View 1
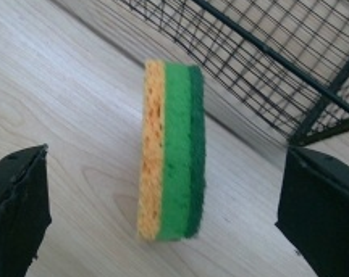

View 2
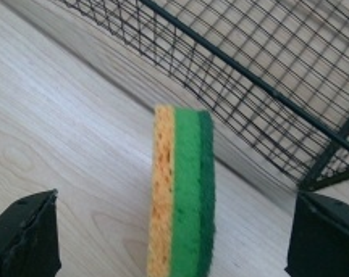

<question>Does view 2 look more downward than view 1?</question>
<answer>no</answer>
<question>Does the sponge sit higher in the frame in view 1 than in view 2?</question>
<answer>yes</answer>
